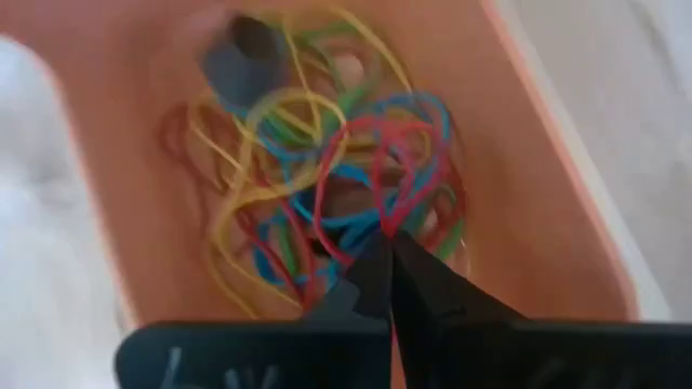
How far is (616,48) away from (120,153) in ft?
0.730

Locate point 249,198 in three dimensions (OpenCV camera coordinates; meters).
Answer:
(-0.041, 0.002, 0.153)

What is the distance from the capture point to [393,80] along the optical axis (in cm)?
15.9

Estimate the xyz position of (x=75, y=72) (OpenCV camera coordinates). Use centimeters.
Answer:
(-10.4, -4.7, 13.5)

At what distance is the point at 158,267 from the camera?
0.135 m

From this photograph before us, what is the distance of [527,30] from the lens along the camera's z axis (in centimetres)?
16.3

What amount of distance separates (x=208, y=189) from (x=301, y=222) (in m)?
0.050

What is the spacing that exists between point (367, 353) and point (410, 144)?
0.405 feet

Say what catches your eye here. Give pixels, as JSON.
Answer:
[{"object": "red rubber band", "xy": [395, 172]}]

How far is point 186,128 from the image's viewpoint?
0.167 m

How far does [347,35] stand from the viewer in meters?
0.163

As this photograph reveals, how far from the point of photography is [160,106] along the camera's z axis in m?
0.166

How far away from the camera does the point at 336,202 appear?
15.3 cm

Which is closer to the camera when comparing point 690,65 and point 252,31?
point 252,31

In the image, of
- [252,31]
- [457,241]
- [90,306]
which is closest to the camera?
[252,31]

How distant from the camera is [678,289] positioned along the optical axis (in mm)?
151

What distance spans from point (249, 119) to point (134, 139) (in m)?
0.052

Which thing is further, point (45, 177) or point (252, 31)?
point (45, 177)
